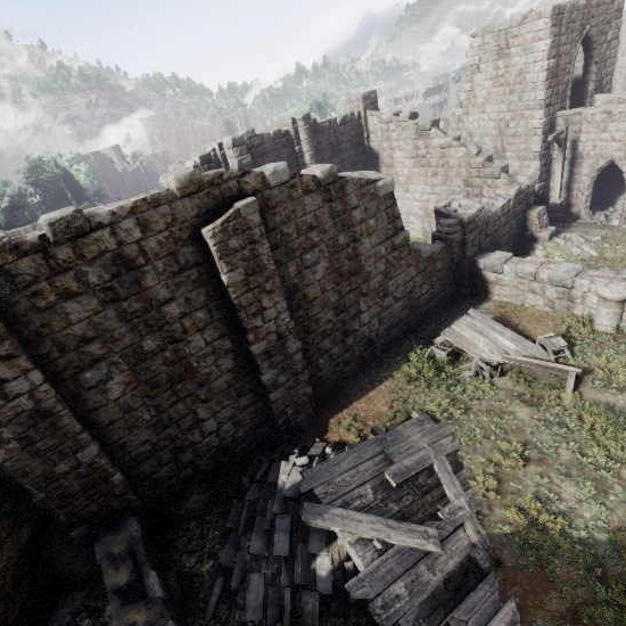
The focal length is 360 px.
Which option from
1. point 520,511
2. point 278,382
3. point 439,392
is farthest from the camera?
point 439,392

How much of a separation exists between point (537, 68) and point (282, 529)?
22.1 meters

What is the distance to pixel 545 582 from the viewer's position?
21.2ft

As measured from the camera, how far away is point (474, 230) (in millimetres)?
13809

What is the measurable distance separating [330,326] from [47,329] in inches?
275

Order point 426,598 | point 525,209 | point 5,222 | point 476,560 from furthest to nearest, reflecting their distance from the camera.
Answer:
point 5,222 > point 525,209 > point 476,560 > point 426,598

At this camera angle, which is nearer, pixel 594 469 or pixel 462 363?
pixel 594 469

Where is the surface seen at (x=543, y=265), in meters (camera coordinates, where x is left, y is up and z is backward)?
(-7.99, 1.66, -12.63)

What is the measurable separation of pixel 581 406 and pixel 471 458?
10.3ft

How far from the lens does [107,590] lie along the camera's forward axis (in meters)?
6.89

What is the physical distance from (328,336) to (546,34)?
1768 cm

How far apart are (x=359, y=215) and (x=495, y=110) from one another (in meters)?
15.4

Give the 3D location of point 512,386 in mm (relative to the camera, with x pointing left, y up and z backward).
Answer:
(-5604, -2039, -10352)

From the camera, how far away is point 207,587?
7.84 metres

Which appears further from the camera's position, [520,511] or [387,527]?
[520,511]

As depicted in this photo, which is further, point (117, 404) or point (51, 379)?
point (117, 404)

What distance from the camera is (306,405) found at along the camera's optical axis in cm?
1076

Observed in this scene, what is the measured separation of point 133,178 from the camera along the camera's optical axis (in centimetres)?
7531

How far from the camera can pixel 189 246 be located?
25.2 ft

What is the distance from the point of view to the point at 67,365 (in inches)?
275

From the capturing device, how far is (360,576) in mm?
6253

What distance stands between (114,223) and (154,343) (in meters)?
2.60

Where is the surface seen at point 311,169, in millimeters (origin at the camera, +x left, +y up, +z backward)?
(48, 3799, -9428)
